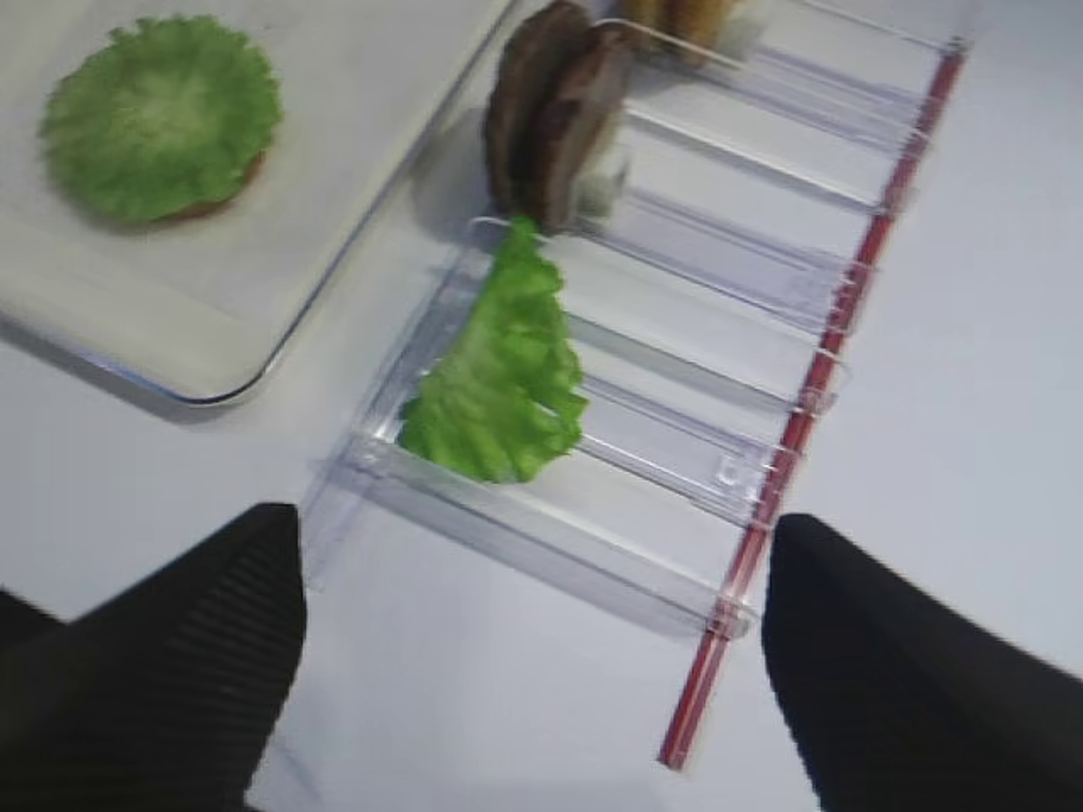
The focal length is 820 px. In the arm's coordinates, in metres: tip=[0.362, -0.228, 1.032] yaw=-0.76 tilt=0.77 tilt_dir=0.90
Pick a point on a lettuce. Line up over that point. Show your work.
Lettuce: at (498, 410)
Going straight down, the gripper lands at: (583, 657)
Offset right in the picture ≈ -0.031 m
Offset up in the picture ≈ 0.089 m
Picture right, in the arm's axes = (cos(yaw), sin(yaw)) = (cos(-0.76), sin(-0.76)) = (0.725, -0.689)
Picture up, in the arm's axes = (-sin(yaw), cos(yaw)) = (0.689, 0.725)
Move = offset right * picture right + offset up * picture up = -0.031 * (0.725, -0.689) + 0.089 * (0.689, 0.725) = (0.039, 0.086) m
New position = tip + move = (0.362, -0.228) + (0.039, 0.086) = (0.401, -0.142) m
Distance to move = sqrt(0.039^2 + 0.086^2) = 0.094 m
Lined up already (within 0.02 m)? 0.094 >= 0.02, so no
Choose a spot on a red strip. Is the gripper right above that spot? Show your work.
Red strip: at (694, 702)
Going straight down, the gripper lands at: (583, 657)
Offset right in the picture ≈ 0.043 m
Offset up in the picture ≈ -0.017 m
Picture right, in the arm's axes = (cos(yaw), sin(yaw)) = (cos(-0.76), sin(-0.76)) = (0.725, -0.689)
Picture up, in the arm's axes = (-sin(yaw), cos(yaw)) = (0.689, 0.725)
Move = offset right * picture right + offset up * picture up = 0.043 * (0.725, -0.689) + (-0.017) * (0.689, 0.725) = (0.019, -0.042) m
New position = tip + move = (0.362, -0.228) + (0.019, -0.042) = (0.381, -0.270) m
Distance to move = sqrt(0.019^2 + (-0.042)^2) = 0.046 m
Lined up (within 0.02 m)? 0.046 >= 0.02, so no
